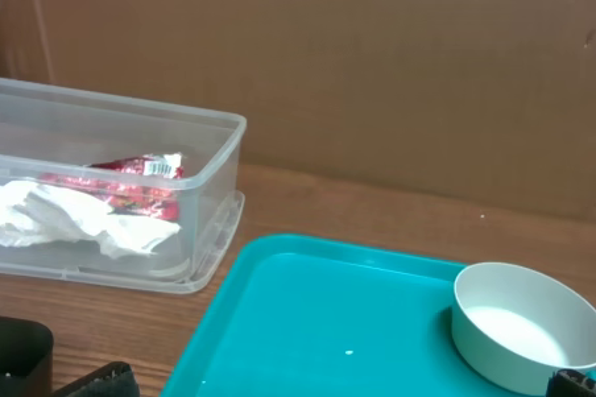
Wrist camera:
Relative to the red snack wrapper at (x=133, y=199), is a leftward gripper move in the camera view a move toward or away from it?
Answer: Toward
Were the red snack wrapper at (x=133, y=199) dragged directly away from the gripper, would it drift left or right in this view?
Answer: Left
